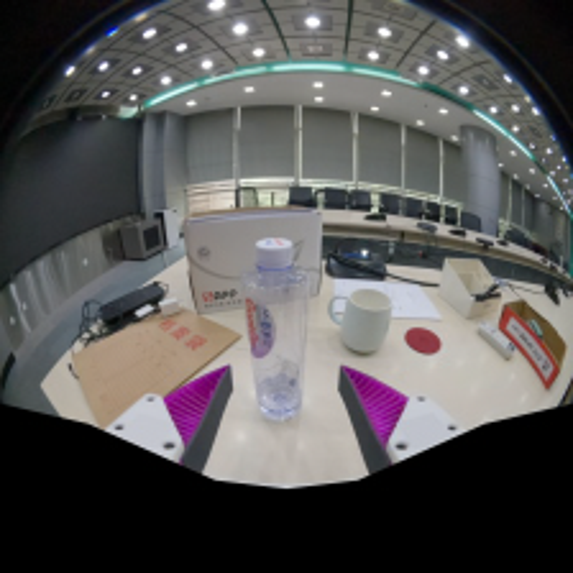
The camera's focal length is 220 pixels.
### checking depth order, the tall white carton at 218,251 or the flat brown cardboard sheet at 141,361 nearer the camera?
The flat brown cardboard sheet.

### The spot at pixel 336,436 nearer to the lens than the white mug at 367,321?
Yes.

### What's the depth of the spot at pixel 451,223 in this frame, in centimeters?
490.2 centimeters.

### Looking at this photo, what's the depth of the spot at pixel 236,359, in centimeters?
37.7 centimeters.

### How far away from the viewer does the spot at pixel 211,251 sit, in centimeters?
45.0 centimeters.

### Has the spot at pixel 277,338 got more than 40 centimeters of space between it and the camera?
No.

